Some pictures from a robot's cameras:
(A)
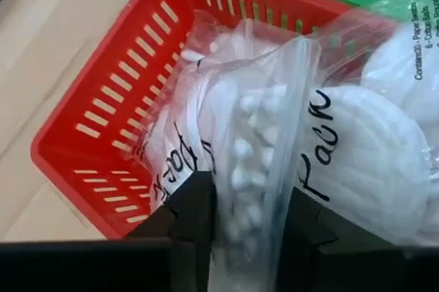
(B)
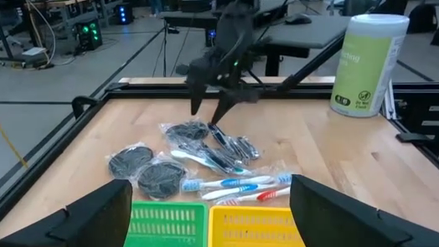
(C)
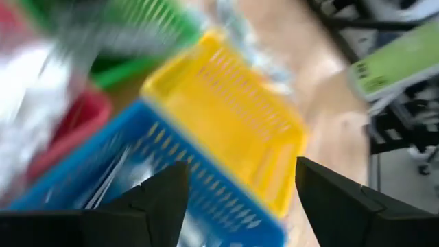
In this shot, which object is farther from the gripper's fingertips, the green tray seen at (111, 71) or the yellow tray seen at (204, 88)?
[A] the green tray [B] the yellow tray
B
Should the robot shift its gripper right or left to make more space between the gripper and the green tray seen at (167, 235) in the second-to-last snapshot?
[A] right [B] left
A
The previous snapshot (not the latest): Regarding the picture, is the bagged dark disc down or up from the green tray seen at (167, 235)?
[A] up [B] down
A
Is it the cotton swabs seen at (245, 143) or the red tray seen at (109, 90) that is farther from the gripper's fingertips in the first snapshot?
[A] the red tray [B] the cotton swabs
A
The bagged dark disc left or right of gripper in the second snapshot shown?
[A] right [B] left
B
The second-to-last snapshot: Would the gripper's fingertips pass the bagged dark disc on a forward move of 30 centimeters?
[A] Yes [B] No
B
